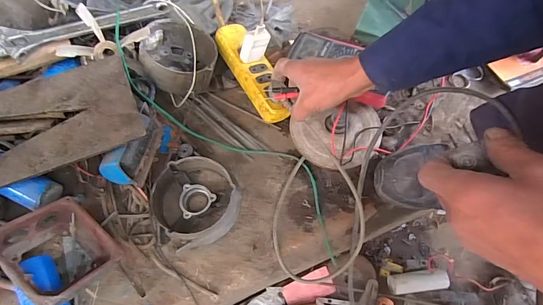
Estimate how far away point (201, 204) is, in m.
0.464
